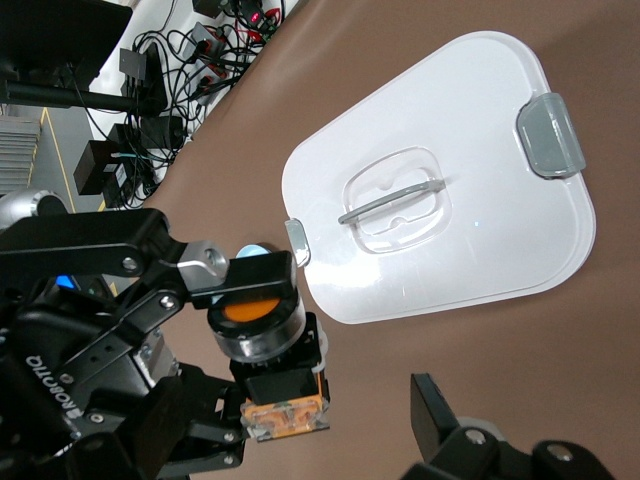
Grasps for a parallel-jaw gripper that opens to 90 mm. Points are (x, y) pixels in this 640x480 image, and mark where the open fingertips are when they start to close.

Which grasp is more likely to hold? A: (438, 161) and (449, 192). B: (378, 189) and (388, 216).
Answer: B

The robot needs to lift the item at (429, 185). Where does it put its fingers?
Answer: [[381, 189], [390, 214]]

